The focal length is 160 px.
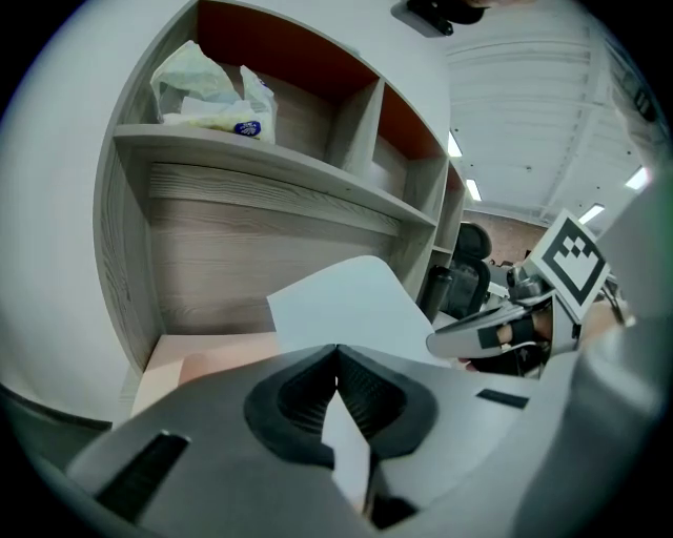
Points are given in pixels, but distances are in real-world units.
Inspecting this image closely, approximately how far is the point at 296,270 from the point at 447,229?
2.051ft

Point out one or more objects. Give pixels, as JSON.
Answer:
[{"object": "plastic bag", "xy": [209, 90]}, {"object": "sheet", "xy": [346, 306]}]

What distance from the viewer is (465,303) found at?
0.61 m

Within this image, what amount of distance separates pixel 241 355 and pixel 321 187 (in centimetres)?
32.6

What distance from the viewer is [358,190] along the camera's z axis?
234mm

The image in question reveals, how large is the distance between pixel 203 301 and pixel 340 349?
29.1 centimetres

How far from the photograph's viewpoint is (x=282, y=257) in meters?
0.32

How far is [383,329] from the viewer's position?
147mm

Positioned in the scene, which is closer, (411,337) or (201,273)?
(411,337)

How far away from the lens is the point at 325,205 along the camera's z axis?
316 millimetres

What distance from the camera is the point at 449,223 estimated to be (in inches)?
22.31

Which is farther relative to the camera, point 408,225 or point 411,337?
point 408,225

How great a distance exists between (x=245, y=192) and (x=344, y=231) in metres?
0.23

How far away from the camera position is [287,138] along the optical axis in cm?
24.0

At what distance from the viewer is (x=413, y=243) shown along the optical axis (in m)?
0.45

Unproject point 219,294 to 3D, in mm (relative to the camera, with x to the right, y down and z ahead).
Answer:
(-223, 50, 259)

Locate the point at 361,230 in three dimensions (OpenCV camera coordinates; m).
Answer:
(0.066, -0.101, 0.411)
